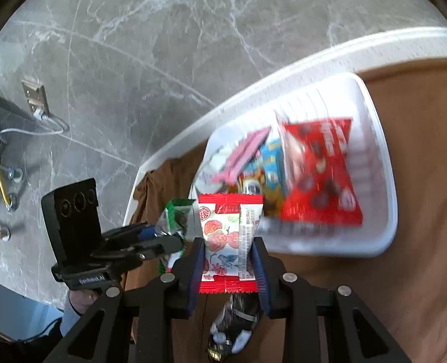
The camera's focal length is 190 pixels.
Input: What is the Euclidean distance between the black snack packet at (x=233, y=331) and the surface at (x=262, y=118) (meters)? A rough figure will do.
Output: 0.28 m
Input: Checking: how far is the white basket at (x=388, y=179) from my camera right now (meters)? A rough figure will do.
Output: 0.10 m
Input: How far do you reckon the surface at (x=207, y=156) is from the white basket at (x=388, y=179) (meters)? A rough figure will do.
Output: 0.27 m
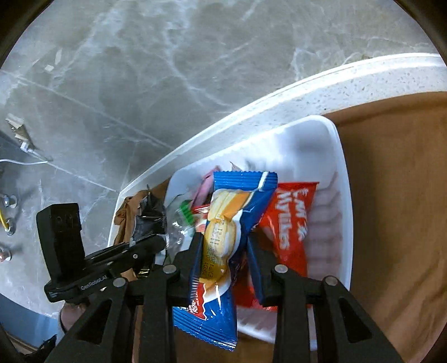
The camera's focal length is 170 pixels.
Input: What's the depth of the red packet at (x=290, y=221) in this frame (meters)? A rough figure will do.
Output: 0.12 m
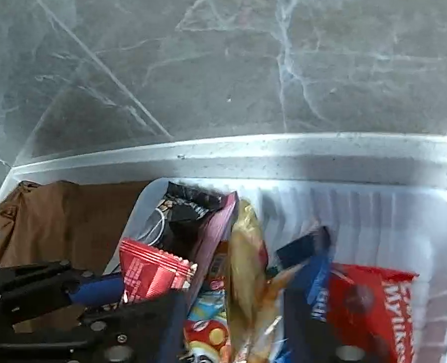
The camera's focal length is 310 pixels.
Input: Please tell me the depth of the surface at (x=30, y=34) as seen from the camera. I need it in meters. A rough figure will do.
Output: 0.17 m
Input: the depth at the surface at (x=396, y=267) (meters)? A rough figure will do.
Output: 0.17 m
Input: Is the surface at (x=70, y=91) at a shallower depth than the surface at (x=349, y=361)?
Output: No
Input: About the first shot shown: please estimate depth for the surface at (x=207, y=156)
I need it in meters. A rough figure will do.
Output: 0.32 m
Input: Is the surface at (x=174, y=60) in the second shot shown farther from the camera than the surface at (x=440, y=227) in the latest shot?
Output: No
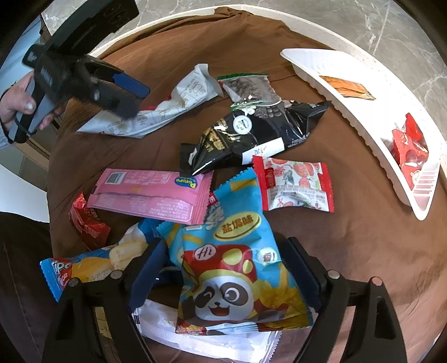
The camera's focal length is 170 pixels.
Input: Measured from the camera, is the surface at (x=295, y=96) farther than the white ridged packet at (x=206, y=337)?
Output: Yes
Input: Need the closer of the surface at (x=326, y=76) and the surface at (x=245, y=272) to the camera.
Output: The surface at (x=245, y=272)
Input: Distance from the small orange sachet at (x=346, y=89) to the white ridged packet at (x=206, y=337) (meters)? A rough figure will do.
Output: 0.33 m
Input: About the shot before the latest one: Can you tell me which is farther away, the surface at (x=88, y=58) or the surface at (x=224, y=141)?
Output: The surface at (x=224, y=141)
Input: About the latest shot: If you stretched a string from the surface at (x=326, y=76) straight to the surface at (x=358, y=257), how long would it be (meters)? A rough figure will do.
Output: 0.24 m
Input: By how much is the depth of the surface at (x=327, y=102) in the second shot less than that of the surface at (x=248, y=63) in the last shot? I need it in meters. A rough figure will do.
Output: 0.09 m
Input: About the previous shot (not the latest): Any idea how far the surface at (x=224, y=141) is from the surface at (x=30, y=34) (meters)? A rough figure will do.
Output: 0.17 m
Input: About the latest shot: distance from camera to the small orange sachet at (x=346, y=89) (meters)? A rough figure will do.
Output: 0.17 m
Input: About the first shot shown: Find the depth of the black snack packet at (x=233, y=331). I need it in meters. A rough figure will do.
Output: 0.16 m
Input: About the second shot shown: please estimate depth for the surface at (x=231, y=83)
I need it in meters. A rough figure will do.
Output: 0.14 m
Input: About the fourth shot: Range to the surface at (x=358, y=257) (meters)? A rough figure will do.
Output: 0.11 m
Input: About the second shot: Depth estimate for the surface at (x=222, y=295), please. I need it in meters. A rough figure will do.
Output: 0.09 m
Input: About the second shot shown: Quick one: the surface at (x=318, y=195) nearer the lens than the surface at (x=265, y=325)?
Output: No
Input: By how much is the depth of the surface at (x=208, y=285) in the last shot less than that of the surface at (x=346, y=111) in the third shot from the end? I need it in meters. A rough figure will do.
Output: 0.03 m
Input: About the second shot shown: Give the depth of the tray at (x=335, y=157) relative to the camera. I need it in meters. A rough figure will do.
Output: 0.11 m
